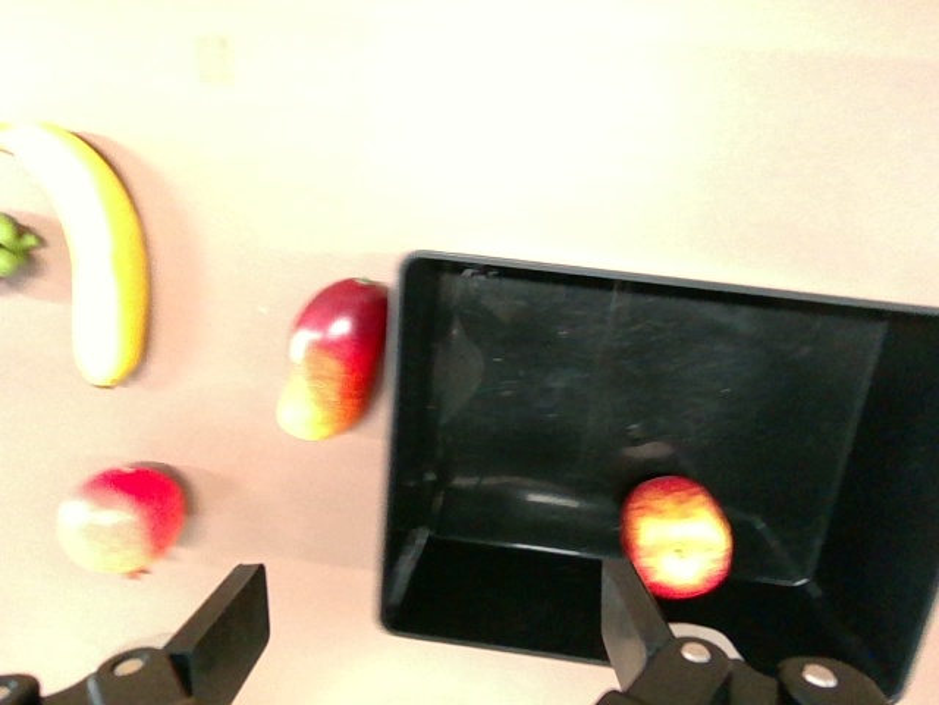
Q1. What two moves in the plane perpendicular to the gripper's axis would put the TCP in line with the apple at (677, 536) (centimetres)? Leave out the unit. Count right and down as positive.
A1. [13.9, 6.8]

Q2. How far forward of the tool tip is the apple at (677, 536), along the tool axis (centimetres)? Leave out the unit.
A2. 19.1

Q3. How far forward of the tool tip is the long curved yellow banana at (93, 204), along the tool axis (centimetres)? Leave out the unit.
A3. 22.1

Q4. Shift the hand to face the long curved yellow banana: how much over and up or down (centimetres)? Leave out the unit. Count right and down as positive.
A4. [-24.2, -14.5]

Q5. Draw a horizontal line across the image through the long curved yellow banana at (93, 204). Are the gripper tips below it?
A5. yes

